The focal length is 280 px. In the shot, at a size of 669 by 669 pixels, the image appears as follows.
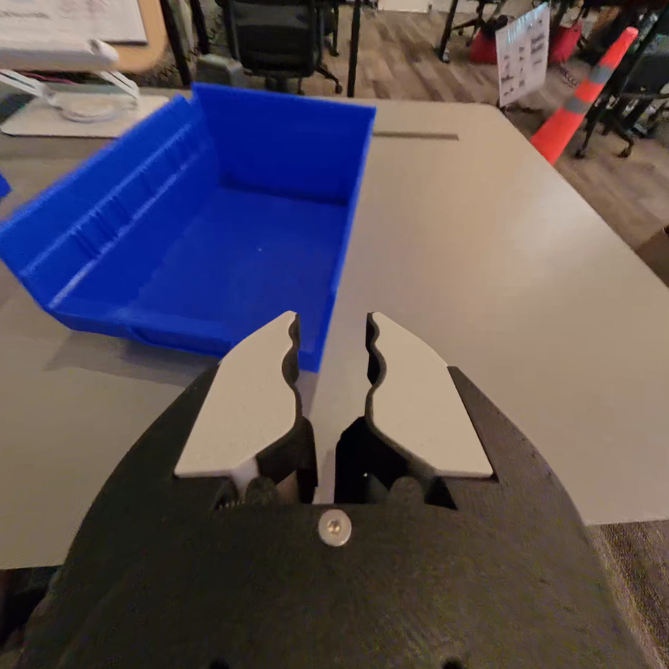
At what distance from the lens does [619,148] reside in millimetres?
2196

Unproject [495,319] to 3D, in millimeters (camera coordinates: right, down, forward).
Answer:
(163, -15, 284)

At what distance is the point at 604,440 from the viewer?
221 millimetres

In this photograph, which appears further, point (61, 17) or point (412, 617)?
point (61, 17)

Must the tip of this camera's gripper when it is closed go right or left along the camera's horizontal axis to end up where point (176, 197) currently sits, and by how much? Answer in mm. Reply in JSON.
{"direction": "left", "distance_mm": 172}

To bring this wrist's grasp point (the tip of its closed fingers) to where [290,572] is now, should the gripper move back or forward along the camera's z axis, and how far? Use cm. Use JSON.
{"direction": "back", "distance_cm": 10.0}

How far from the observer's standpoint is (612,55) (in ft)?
4.006

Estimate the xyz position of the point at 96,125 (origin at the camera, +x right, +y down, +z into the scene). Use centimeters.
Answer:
(-38.5, -33.8, 45.4)

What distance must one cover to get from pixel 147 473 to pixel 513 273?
0.374 m

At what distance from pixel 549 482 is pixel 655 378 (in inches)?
12.26

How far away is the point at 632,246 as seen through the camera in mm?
1513

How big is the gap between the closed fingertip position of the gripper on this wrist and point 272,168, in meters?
0.316

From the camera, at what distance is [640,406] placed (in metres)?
0.239

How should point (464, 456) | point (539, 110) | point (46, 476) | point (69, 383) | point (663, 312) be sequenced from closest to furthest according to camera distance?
1. point (464, 456)
2. point (46, 476)
3. point (69, 383)
4. point (663, 312)
5. point (539, 110)

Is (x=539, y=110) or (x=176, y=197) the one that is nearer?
(x=176, y=197)

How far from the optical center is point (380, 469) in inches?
2.91

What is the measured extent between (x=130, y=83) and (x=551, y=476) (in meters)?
0.704

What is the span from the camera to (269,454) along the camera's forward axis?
0.219 feet

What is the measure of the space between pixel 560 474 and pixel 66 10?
699 mm

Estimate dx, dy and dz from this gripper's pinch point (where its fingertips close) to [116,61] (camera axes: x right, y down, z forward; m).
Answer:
(-0.277, -0.340, 0.213)

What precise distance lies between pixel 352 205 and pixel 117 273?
0.707 ft

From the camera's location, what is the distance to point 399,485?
60 mm

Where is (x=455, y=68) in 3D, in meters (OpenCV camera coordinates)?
(1.340, -2.948, 3.114)

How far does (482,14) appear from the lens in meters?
3.709

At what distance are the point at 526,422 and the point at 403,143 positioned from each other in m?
0.488

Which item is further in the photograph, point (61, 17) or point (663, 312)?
point (61, 17)

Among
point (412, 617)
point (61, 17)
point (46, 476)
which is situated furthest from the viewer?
point (61, 17)
